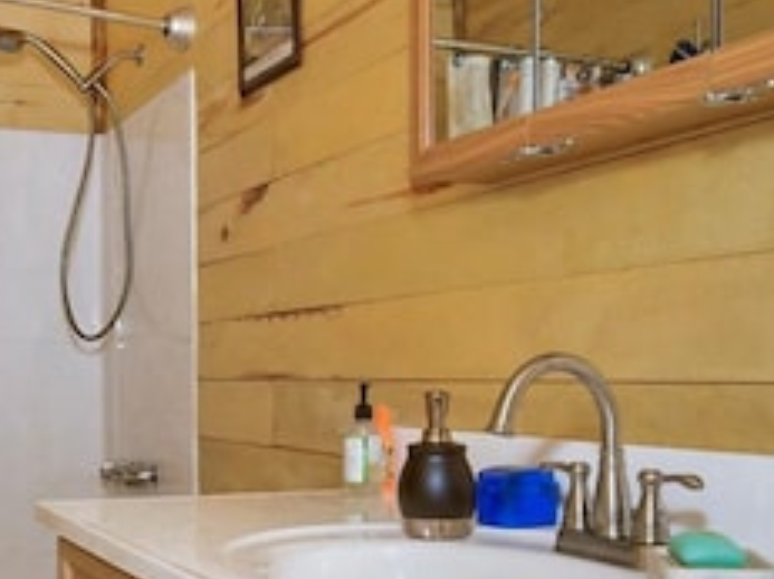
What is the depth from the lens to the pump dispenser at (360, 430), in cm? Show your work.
Opposite edges: (362, 380), (362, 489)
Actual size parallel to the image plane ≈ 15.4 cm
Size in pixels = 489 − 380 = 109 px
Focal length ≈ 1130 px
Distance = focal length × actual size / size in pixels = 1130 × 15.4 / 109 = 159.7 cm
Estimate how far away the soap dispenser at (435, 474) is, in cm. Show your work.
Opposite edges: (436, 389), (435, 541)
Actual size parallel to the image plane ≈ 16.5 cm
Size in pixels = √((436 − 435)² + (541 − 389)²) = 152 px
Distance = focal length × actual size / size in pixels = 1130 × 16.5 / 152 = 122.7 cm
